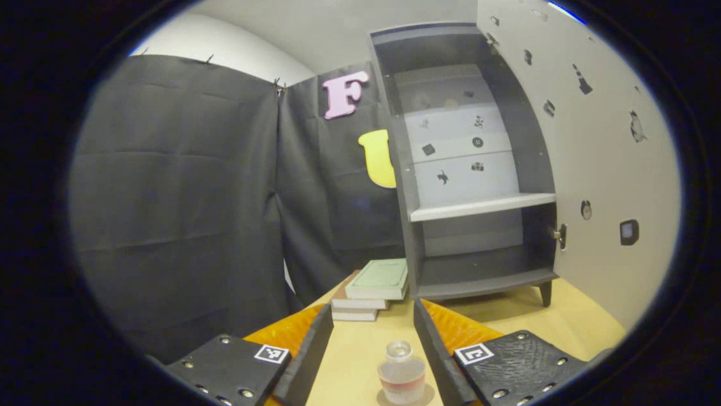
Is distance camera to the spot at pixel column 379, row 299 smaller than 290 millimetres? No.
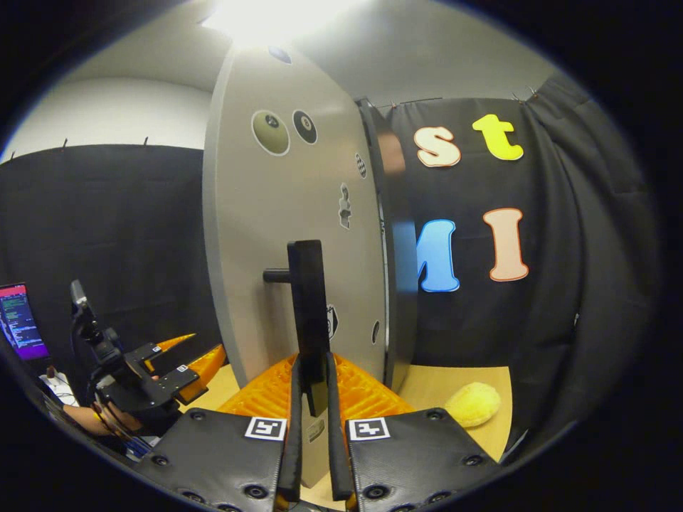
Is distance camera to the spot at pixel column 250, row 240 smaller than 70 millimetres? No.
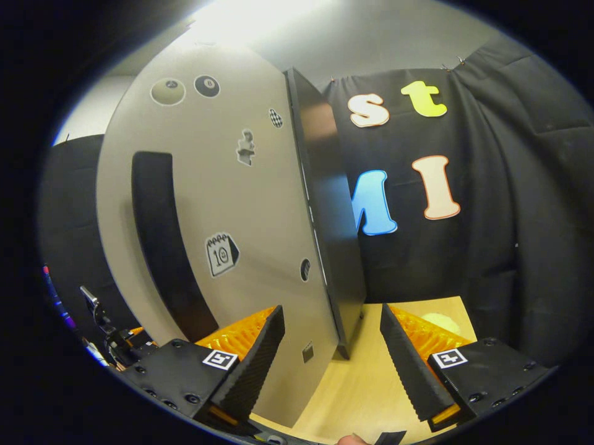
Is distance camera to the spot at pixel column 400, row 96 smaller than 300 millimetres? No.
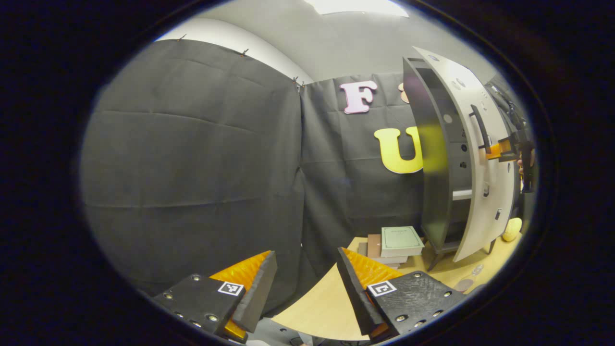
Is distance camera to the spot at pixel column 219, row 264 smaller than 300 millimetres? No.
